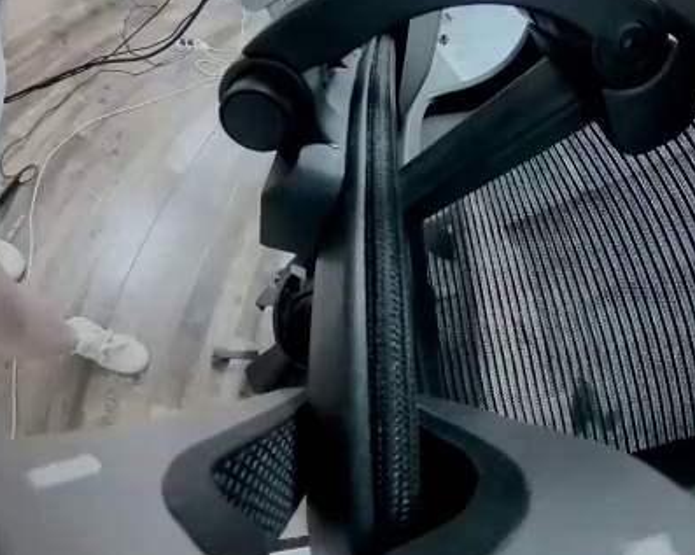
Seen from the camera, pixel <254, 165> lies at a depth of 1270 mm.
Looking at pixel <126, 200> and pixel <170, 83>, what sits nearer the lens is pixel <126, 200>.
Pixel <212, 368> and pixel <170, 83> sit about 1383 mm from each other.
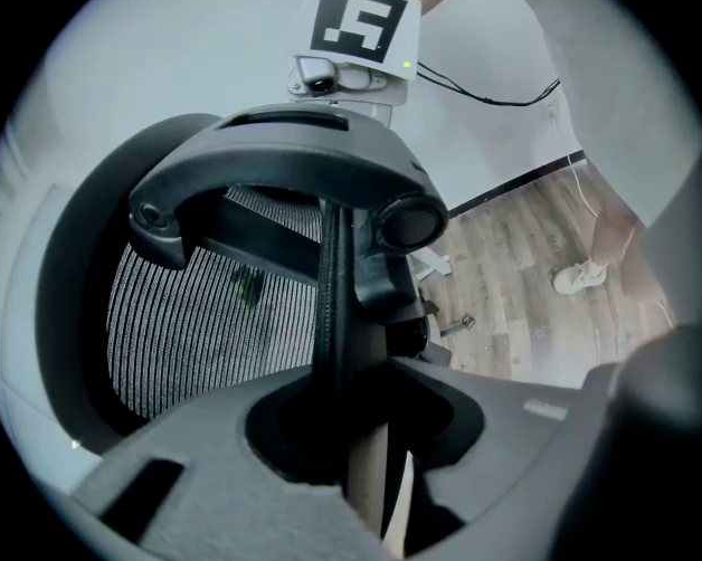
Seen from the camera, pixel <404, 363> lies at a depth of 88 mm.
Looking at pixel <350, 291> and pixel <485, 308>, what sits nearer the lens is pixel <350, 291>.
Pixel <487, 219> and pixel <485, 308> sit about 564 mm from each other.
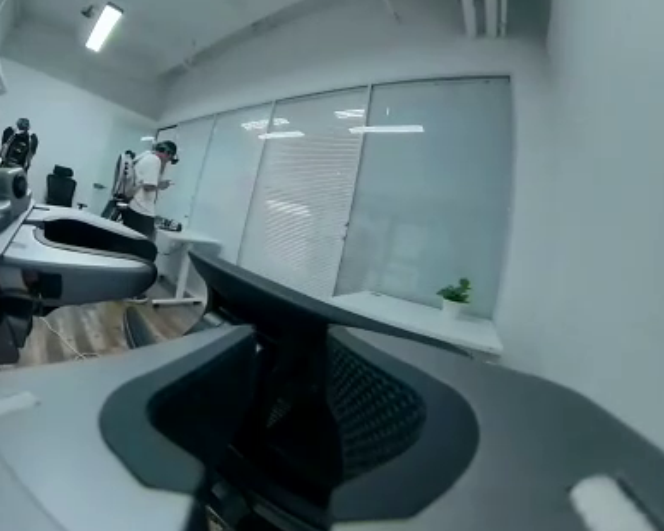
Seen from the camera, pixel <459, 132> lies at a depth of 1728 mm.
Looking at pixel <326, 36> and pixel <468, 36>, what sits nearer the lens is pixel <468, 36>.
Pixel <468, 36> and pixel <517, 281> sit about 2005 mm from each other.
